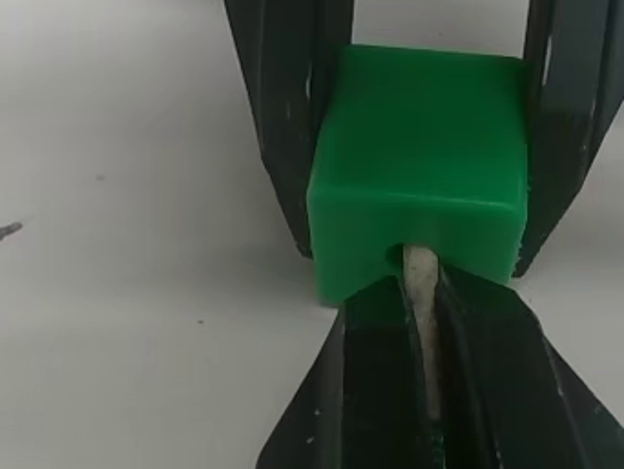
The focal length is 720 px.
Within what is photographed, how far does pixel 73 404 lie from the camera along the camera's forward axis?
0.106 m

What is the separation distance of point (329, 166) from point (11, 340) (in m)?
0.057

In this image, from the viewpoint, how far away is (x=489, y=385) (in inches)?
2.61

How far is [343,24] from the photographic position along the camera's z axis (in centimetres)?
11.0

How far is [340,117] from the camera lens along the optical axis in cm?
10.0

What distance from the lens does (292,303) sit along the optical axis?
11.2 centimetres

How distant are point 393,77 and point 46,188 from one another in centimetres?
6.5

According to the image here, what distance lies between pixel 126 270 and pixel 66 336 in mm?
14

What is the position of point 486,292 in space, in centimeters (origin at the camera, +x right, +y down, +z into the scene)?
(2.0, 0.7, 8.3)

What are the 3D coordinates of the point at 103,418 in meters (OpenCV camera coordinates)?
(-0.030, 0.026, 0.104)

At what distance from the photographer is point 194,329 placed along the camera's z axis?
110 mm

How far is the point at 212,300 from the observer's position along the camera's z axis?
11.3 centimetres

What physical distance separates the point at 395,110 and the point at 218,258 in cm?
3.8

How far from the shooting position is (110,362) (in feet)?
0.358

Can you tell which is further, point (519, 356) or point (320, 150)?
point (320, 150)

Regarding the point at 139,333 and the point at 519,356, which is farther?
the point at 139,333

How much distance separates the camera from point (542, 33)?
9.1 cm

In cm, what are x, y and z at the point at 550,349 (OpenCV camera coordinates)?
(2.4, 1.2, 7.3)

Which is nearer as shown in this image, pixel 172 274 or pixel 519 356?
pixel 519 356

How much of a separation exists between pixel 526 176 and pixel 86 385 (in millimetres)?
69
